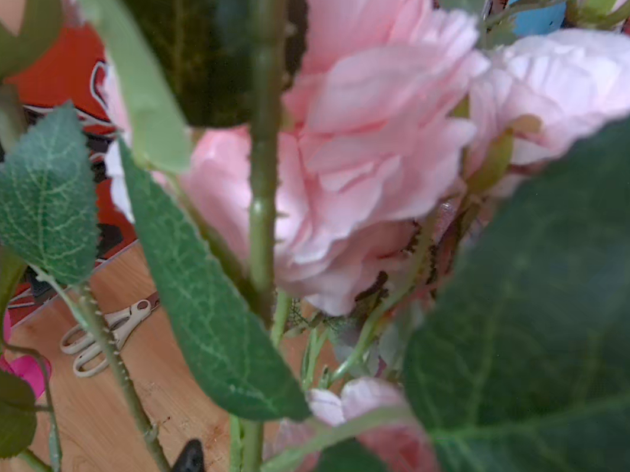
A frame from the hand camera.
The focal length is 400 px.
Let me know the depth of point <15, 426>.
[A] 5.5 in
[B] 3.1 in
A
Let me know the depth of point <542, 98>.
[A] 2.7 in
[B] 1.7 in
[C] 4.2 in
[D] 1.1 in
C
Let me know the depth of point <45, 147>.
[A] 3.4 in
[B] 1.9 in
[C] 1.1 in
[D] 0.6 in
A
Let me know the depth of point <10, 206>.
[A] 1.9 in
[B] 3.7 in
B
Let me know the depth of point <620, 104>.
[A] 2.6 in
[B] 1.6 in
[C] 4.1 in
C
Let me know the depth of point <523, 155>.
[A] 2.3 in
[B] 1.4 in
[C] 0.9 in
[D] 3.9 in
D
